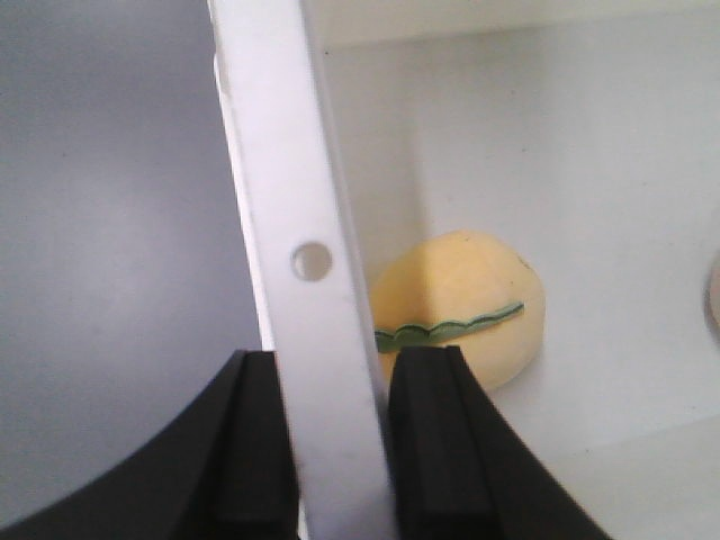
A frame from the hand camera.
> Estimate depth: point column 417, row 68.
approximately 0.330 metres
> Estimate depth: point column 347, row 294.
approximately 0.085 metres
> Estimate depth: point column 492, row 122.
approximately 0.335 metres
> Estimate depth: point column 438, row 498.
approximately 0.069 metres
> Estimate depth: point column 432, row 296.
approximately 0.250 metres
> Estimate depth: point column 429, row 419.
approximately 0.083 metres
